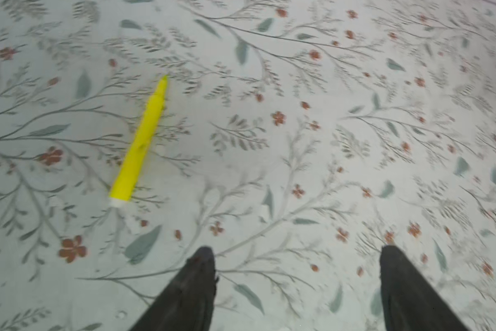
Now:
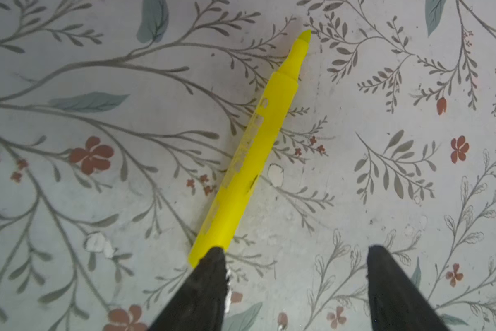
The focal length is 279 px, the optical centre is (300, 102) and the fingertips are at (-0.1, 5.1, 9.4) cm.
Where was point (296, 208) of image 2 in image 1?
[176, 166]
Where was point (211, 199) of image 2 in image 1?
[120, 167]
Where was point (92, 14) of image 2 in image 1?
[51, 91]
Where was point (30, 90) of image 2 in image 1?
[19, 130]
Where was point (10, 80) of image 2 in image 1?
[9, 127]
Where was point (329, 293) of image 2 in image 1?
[207, 213]
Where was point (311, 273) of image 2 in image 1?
[193, 202]
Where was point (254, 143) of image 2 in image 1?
[140, 129]
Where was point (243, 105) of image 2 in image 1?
[136, 118]
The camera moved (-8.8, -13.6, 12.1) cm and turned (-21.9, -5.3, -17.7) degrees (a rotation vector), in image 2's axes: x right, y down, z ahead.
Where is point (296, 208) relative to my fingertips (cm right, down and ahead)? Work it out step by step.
Match in image 1: (176, 166)
Lens distortion: small
Without the rotation = (176, 166) rotated by (21.9, 5.3, 17.7) degrees = (208, 23)
Parallax in y = 23 - 208 = -185 px
Pixels from centre = 23 - 102 = -79 px
Depth = (focal length * move down - pixels from centre * move ahead) / parallax = (279 * (-13.6) - (-79) * 12.1) / (-185) = (-3794.4 - (-955.9)) / (-185) = -2838.5 / (-185) = 15.3 cm
Right of the camera ≈ -0.2 cm
Down from the camera ≈ 5.5 cm
From the fingertips = (right, down, depth) - fingertips = (-0.2, 5.5, 15.3) - (-0.1, 5.1, 9.4) = (-0.1, 0.4, 5.9) cm
Between the fingers? no
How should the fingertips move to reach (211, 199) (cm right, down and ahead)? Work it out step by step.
Match in image 1: (120, 167)
Lens distortion: small
Without the rotation = (120, 167) rotated by (21.9, 5.3, 17.7) degrees = (157, 8)
Parallax in y = 8 - 199 = -191 px
Pixels from centre = 8 - 102 = -94 px
Depth = (focal length * move down - pixels from centre * move ahead) / parallax = (279 * (-13.6) - (-94) * 12.1) / (-191) = (-3794.4 - (-1137.4)) / (-191) = -2657 / (-191) = 13.9 cm
Right of the camera ≈ -4.4 cm
Down from the camera ≈ 4.5 cm
From the fingertips = (right, down, depth) - fingertips = (-4.4, 4.5, 13.9) - (-0.1, 5.1, 9.4) = (-4.3, -0.6, 4.5) cm
Between the fingers? no
